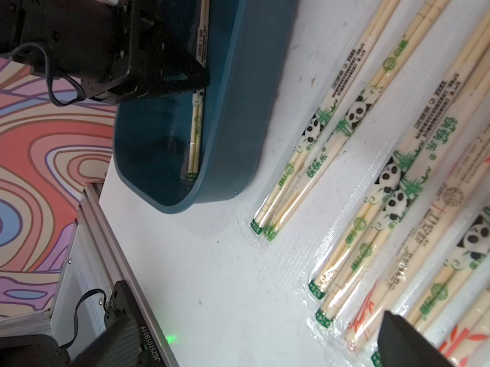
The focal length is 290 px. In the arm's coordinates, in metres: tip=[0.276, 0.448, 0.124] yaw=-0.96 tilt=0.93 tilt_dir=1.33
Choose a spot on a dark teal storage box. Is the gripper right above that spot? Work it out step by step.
Dark teal storage box: pixel (239, 95)
Going straight down, the gripper lands at: (380, 285)
Error right in the picture ~ -0.076 m
Error up in the picture ~ 0.117 m
Picture right, in the arm's axes = (cos(yaw), sin(yaw)) = (cos(-0.96), sin(-0.96)) = (0.574, -0.819)
Picture up, in the arm's axes = (-sin(yaw), cos(yaw)) = (0.819, 0.574)
Move = error right * picture right + error up * picture up = -0.076 * (0.574, -0.819) + 0.117 * (0.819, 0.574) = (0.052, 0.129) m
Target = tip + move = (0.276, 0.448) + (0.052, 0.129) = (0.328, 0.577) m
Length of the move = sqrt(0.052**2 + 0.129**2) = 0.139 m
Lined up (within 0.02 m)? 0.139 >= 0.02, so no
